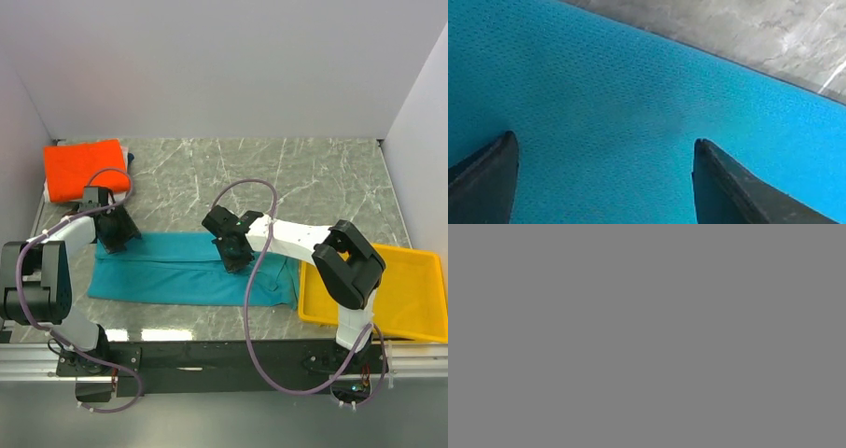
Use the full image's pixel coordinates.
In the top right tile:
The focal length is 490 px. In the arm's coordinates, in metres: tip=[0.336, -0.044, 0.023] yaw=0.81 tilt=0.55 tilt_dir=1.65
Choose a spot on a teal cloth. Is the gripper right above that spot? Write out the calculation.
Teal cloth: pixel (601, 149)
Spot straight below the gripper: (591, 129)
Offset right in the image: about 0.003 m
Offset up in the image: about -0.009 m
Image right, in the arm's axes = (cos(yaw), sin(yaw)) = (cos(0.81), sin(0.81)) = (0.689, 0.724)
Image up, in the arm's axes = (-sin(yaw), cos(yaw)) = (-0.724, 0.689)
Move = offset right * image right + offset up * image up = 0.003 * (0.689, 0.724) + (-0.009) * (-0.724, 0.689) = (0.009, -0.004) m
New position = tip + move = (0.336, -0.044) + (0.009, -0.004) = (0.345, -0.048) m
Distance to move = sqrt(0.009^2 + (-0.004)^2) = 0.010 m
Lined up (within 0.02 m)? 0.010 < 0.02, so yes
